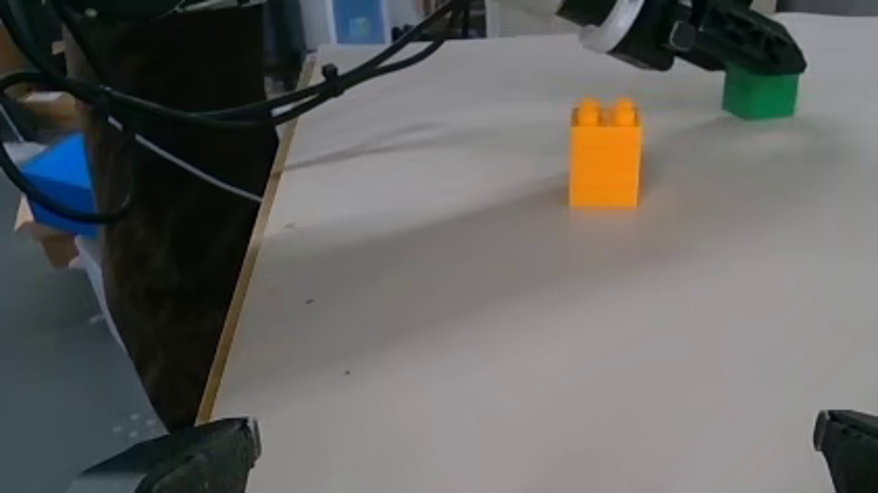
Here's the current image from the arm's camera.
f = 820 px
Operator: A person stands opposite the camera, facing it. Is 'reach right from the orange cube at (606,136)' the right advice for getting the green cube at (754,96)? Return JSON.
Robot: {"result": "no"}
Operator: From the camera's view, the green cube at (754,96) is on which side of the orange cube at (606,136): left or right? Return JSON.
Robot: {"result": "right"}
